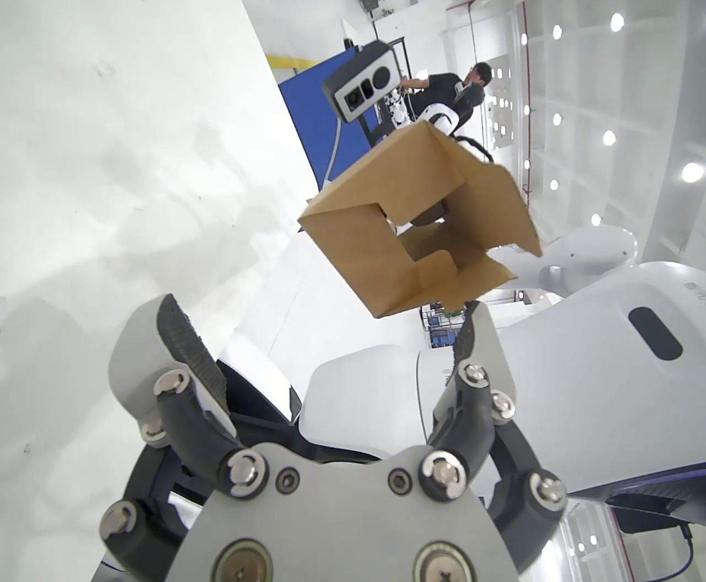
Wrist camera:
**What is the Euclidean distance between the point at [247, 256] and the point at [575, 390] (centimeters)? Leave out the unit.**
43.3

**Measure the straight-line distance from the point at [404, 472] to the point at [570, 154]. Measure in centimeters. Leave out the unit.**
777.0

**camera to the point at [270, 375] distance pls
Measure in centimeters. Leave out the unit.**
88.2

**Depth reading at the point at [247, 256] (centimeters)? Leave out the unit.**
37.3

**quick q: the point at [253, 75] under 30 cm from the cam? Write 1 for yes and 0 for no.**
0

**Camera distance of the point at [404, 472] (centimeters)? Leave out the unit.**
6.1

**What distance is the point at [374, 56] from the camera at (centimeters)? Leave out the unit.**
21.9

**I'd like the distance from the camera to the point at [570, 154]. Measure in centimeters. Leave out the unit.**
529.6

